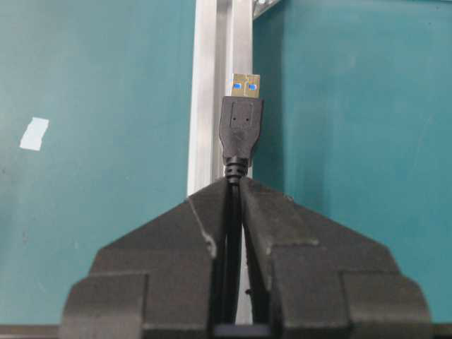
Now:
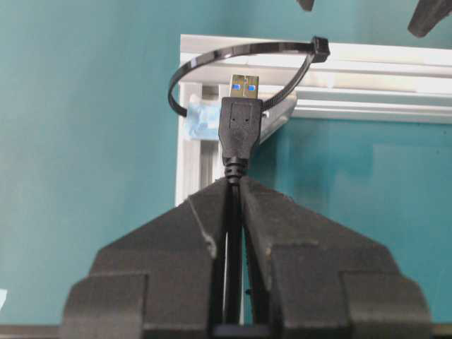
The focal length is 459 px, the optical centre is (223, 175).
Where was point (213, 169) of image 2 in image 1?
[227, 19]
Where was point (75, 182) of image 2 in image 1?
[105, 38]
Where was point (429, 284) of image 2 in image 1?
[414, 131]
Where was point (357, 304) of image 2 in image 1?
on the gripper
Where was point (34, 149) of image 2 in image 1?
[69, 10]
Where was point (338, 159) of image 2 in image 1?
[338, 27]
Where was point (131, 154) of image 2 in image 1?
[154, 17]
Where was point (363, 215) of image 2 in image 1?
[358, 73]
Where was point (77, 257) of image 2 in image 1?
[108, 97]
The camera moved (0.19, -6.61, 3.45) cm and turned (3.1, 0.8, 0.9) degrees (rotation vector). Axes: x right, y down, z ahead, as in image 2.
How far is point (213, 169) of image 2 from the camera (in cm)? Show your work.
Match in image 1: (227, 19)
Lens distortion: small
With the camera's turn undone = (227, 19) rotated by (-3.1, -0.8, -0.9) degrees = (218, 46)
Shift in y = 46 - 169 = -123 px
Pixels from centre = 46 - 175 = -129 px
Depth = (focal length × move down - pixels from centre × move ahead) / shift = (459 × (-6.61) - (-129) × 3.45) / (-123) = (-3033.99 - (-445.05)) / (-123) = -2588.94 / (-123) = 21.0 cm
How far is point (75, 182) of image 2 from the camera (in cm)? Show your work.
Match in image 1: (105, 38)
Lens distortion: small
With the camera's turn undone = (105, 38) rotated by (-3.1, -0.8, -0.9) degrees = (98, 66)
Shift in y = 66 - 182 = -116 px
Pixels from centre = 66 - 175 = -109 px
Depth = (focal length × move down - pixels from centre × move ahead) / shift = (459 × (-6.61) - (-109) × 3.45) / (-116) = (-3033.99 - (-376.05)) / (-116) = -2657.94 / (-116) = 22.9 cm
